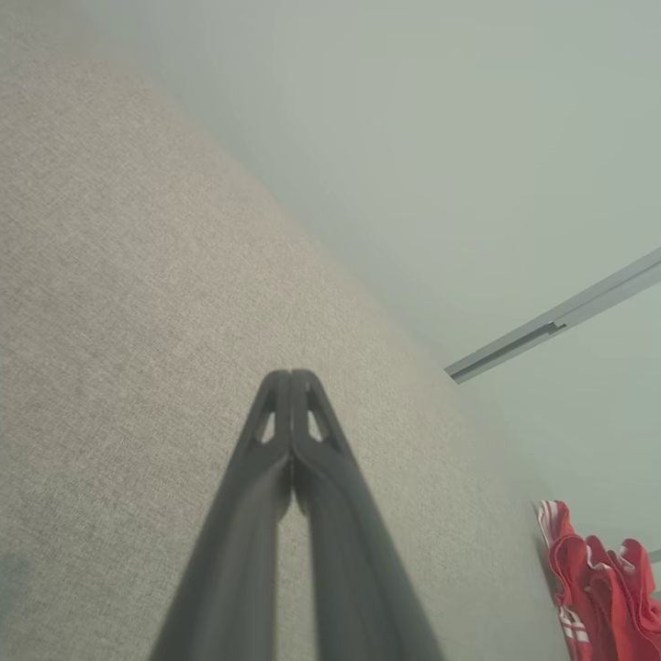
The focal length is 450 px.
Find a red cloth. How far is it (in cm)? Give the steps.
Location: (619, 627)
Edge pixels: (561, 590), (651, 572)
Span in the image = sqrt((651 - 561)^2 + (590 - 572)^2) = 92 px
Actual span ≈ 9.1 cm
Distance from the camera = focal length * actual span / span in the image = 450 * 9.1 / 92 = 44.5 cm
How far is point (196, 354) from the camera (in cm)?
25.5
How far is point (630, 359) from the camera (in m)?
0.967
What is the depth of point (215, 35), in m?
0.705
